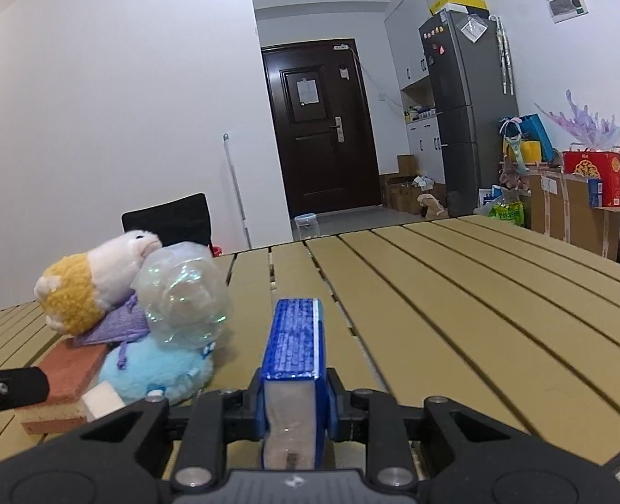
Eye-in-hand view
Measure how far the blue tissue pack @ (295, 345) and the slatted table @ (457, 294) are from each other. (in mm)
Best guess: 224 mm.
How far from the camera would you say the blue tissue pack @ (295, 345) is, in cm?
It's 12.1 cm away.
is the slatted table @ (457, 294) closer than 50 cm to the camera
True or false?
true
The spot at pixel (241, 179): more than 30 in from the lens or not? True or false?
true
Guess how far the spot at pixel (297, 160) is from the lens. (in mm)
3905 mm or so.
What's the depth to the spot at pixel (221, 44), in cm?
The camera is 152.8 cm from the spot at pixel (221, 44).
